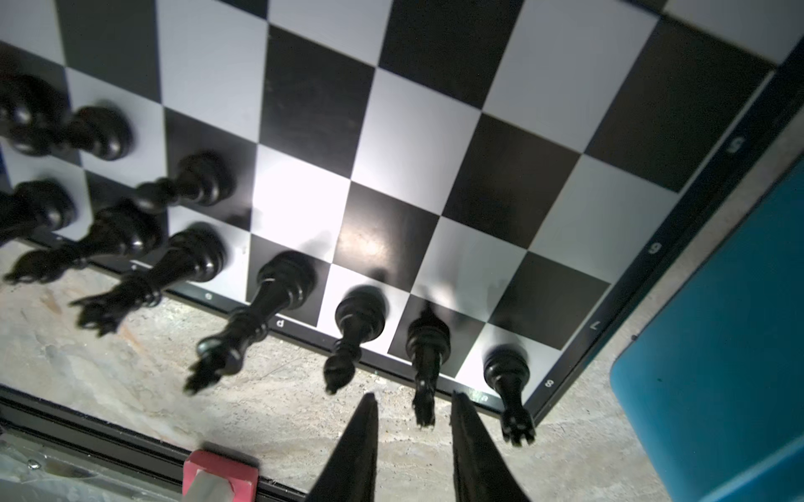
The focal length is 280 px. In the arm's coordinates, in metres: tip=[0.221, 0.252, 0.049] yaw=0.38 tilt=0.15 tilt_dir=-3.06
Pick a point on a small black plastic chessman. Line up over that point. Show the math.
Small black plastic chessman: at (286, 276)
Spot straight below the gripper: (410, 408)
Gap right in the picture ≈ -0.048 m
Gap up in the picture ≈ 0.034 m
Picture right, in the arm's axes = (cos(yaw), sin(yaw)) = (cos(0.38), sin(0.38)) = (0.929, 0.371)
Picture up, in the arm's axes = (-sin(yaw), cos(yaw)) = (-0.371, 0.929)
Move = gap right * picture right + gap up * picture up = -0.048 * (0.929, 0.371) + 0.034 * (-0.371, 0.929) = (-0.057, 0.014) m
Goal = tip + move = (0.221, 0.252) + (-0.057, 0.014) = (0.164, 0.266) m
Length of the move = sqrt((-0.057)^2 + 0.014^2) = 0.059 m
Lined up before moving (within 0.02 m)? 0.059 >= 0.02, so no
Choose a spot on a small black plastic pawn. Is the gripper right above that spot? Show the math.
Small black plastic pawn: at (202, 183)
Spot straight below the gripper: (410, 408)
Gap right in the picture ≈ -0.070 m
Gap up in the picture ≈ 0.066 m
Picture right, in the arm's axes = (cos(yaw), sin(yaw)) = (cos(0.38), sin(0.38)) = (0.929, 0.371)
Picture up, in the arm's axes = (-sin(yaw), cos(yaw)) = (-0.371, 0.929)
Move = gap right * picture right + gap up * picture up = -0.070 * (0.929, 0.371) + 0.066 * (-0.371, 0.929) = (-0.090, 0.035) m
Goal = tip + move = (0.221, 0.252) + (-0.090, 0.035) = (0.131, 0.287) m
Length of the move = sqrt((-0.090)^2 + 0.035^2) = 0.097 m
Lined up (within 0.02 m)? 0.097 >= 0.02, so no
